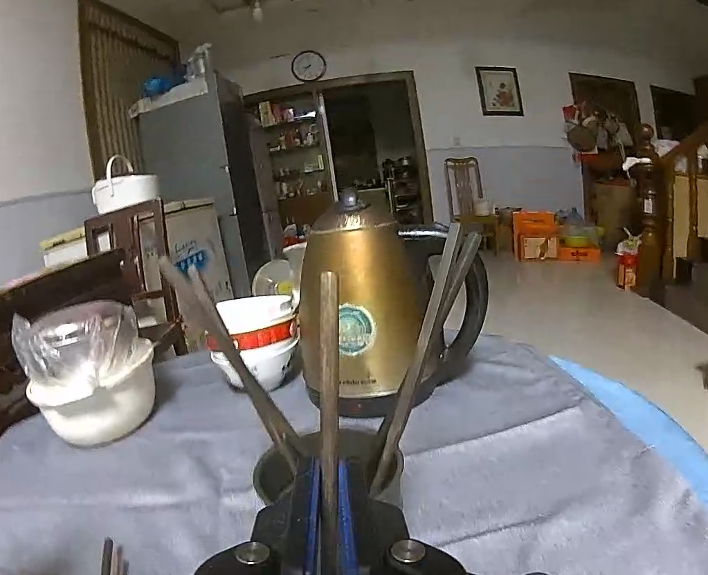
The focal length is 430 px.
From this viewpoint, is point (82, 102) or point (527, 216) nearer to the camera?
point (82, 102)

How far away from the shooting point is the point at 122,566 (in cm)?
24.2

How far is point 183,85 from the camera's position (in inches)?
102.29

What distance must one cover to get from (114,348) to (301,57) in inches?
181.60

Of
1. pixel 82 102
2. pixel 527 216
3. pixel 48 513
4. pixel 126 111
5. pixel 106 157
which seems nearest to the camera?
pixel 48 513

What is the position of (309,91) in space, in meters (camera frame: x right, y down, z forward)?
(-0.453, -2.187, 4.352)

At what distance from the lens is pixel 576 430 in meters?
0.357

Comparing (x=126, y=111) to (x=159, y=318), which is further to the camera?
(x=126, y=111)

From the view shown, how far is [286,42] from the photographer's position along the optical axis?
163.26 inches

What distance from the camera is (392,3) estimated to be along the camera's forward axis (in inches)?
154.33

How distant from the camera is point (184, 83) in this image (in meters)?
2.617

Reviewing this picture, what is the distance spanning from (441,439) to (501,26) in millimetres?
5034

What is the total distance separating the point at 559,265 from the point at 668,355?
2010 mm

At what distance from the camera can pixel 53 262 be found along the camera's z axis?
1.571 m

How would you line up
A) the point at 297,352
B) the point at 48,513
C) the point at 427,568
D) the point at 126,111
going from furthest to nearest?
the point at 126,111 → the point at 297,352 → the point at 48,513 → the point at 427,568

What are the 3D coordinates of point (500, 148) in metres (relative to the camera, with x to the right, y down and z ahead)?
(1.619, -1.578, 4.365)

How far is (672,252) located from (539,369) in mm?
2779

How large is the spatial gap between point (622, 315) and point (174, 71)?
4148 mm

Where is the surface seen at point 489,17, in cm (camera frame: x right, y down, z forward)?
(154.9, -310.1, 393.8)

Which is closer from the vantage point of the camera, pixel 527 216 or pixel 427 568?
pixel 427 568

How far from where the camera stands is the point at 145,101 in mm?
2637

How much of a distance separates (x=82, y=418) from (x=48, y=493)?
0.099m

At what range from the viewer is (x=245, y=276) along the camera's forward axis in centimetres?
288.8
